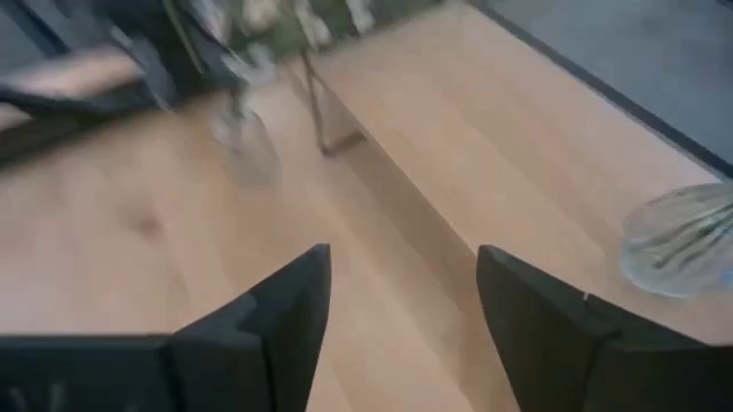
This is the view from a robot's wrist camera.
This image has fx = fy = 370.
<question>which is nearer, the spot at pixel (637, 135) or the spot at pixel (159, 303)</question>
<answer>The spot at pixel (637, 135)</answer>
<question>At what distance from the camera does the spot at pixel (628, 313) appear? Measure in cm.</question>
<answer>6.4 cm</answer>
<question>Please estimate how far the spot at pixel (692, 357) lies from the spot at pixel (159, 303). Measure in cm.</question>
<answer>44.9 cm</answer>
<question>i need the depth for the spot at pixel (389, 129)
Measure in cm.</question>
<answer>32.4 cm</answer>
<question>is the spot at pixel (688, 133) more distant from the lens than the spot at pixel (565, 20)
Return a boolean.</question>
<answer>False</answer>
<question>How far off is the spot at pixel (692, 357) from whoever took this picture? Measure in cm.</question>
<answer>4.0 cm</answer>
<question>Taking depth into account, what's the distance between the spot at pixel (628, 313) and the spot at pixel (565, 20)? Measure in cm.</question>
<answer>252.7 cm</answer>
